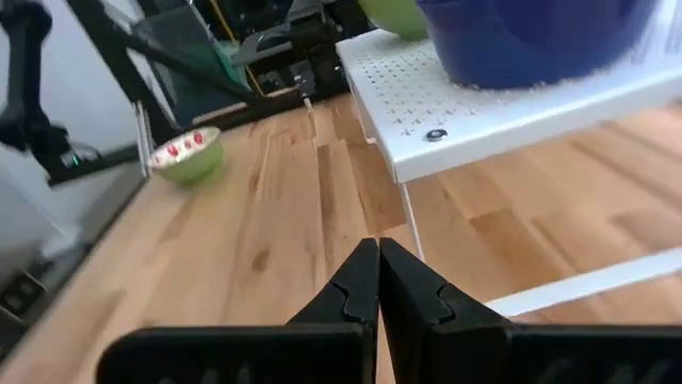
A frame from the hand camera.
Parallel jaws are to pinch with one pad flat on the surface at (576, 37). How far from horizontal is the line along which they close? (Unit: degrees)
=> 12°
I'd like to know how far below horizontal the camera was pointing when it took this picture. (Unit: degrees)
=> 32°
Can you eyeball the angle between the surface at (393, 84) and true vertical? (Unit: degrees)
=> 89°
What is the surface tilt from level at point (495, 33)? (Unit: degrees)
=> 76°
